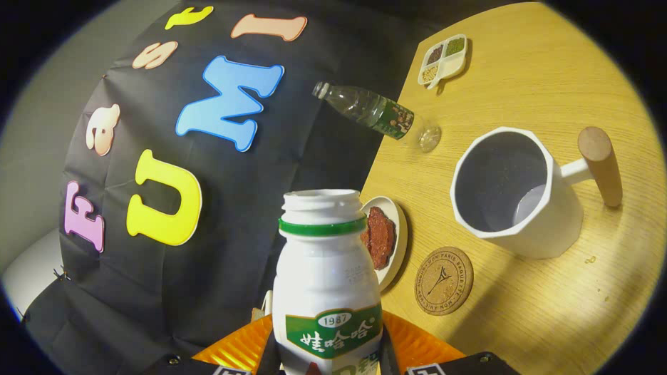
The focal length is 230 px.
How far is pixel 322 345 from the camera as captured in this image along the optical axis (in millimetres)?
80

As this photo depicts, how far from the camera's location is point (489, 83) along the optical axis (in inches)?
10.58

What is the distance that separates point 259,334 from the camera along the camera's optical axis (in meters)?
0.093

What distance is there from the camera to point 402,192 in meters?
0.415

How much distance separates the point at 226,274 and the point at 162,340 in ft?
1.571

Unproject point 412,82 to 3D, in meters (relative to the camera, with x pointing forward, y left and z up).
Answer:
(0.572, -0.218, 0.348)

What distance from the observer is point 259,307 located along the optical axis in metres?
0.649

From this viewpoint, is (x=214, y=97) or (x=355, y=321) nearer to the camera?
(x=355, y=321)

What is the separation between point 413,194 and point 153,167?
29.71 inches

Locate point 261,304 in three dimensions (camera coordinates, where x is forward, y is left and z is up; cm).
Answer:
(65.1, 24.3, -43.4)

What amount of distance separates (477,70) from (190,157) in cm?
75.9

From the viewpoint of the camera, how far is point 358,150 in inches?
27.10

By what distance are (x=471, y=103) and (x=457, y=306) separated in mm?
333

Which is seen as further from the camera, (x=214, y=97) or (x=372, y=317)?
(x=214, y=97)

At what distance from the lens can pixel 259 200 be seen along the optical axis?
2.131ft

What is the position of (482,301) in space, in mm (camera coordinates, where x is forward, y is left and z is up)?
(166, -147, -120)

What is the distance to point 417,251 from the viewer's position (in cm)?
30.1

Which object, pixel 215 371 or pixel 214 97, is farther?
pixel 214 97

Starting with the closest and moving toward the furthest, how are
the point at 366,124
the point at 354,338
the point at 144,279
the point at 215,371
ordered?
the point at 215,371
the point at 354,338
the point at 366,124
the point at 144,279

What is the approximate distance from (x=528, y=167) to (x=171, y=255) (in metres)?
0.866

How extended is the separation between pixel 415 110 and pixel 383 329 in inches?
20.05

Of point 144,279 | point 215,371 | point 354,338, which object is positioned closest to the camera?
point 215,371

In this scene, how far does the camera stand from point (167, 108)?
1.961 feet
